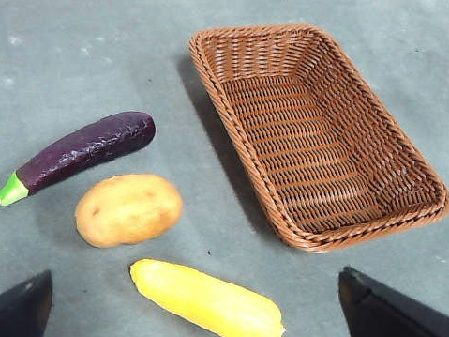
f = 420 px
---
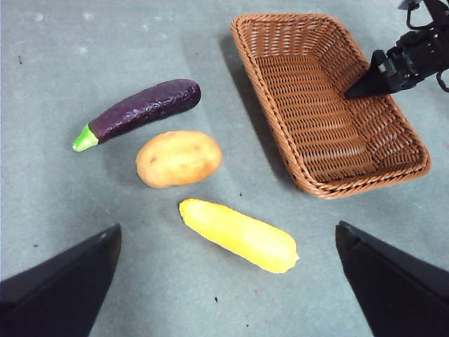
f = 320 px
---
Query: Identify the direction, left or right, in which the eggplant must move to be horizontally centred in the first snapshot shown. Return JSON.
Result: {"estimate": "right"}
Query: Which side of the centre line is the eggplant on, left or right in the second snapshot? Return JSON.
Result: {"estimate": "left"}
